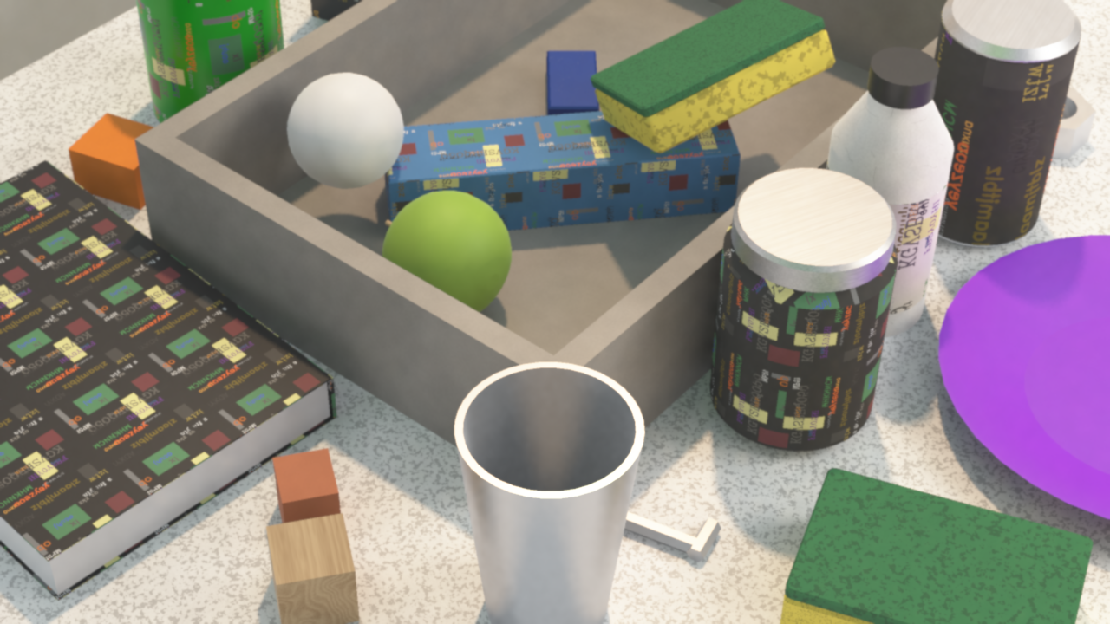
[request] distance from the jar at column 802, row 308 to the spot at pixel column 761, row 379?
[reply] About 48mm, straight-line.
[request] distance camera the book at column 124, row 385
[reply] The camera is 861mm from the book at column 124, row 385.
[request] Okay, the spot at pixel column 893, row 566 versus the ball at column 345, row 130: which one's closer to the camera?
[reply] The spot at pixel column 893, row 566 is nearer.
